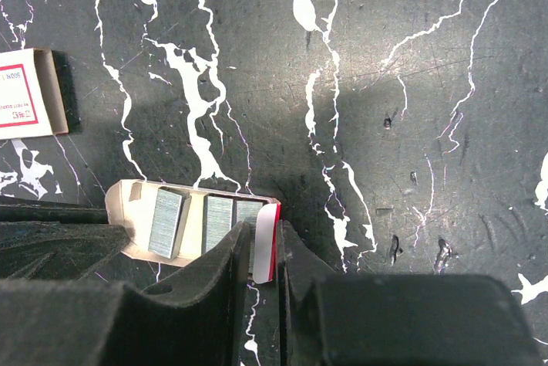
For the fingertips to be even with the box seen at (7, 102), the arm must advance 5.0 cm.
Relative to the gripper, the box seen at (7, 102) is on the left.
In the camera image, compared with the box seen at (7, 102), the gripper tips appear lower.
